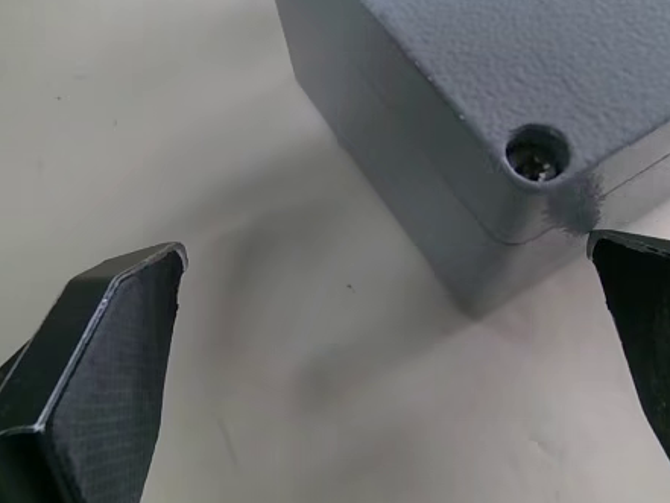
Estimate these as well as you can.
Prompt: Range to the surface at (135, 145)? Report lengths in cm.
Response: About 13.7 centimeters

Prompt: Range to the surface at (111, 449)? Report lengths in cm.
Response: About 7.2 centimeters

Prompt: Range to the surface at (56, 161)? Report lengths in cm.
Response: About 13.8 centimeters

Prompt: Range to the surface at (556, 161)? Report lengths in cm.
Response: About 7.0 centimeters

